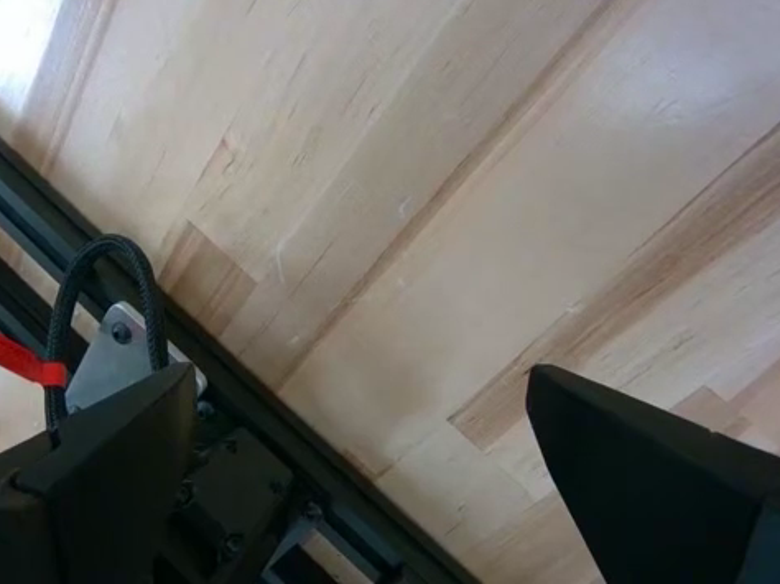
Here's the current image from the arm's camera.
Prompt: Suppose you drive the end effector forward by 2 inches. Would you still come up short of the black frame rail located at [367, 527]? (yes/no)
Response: yes

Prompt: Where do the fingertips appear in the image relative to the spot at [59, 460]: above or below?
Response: above

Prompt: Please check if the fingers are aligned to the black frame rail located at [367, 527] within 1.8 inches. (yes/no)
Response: no

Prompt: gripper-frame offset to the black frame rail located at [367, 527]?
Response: right by 0.4 inches / down by 3.9 inches / forward by 2.6 inches

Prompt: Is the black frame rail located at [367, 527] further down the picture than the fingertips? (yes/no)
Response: yes

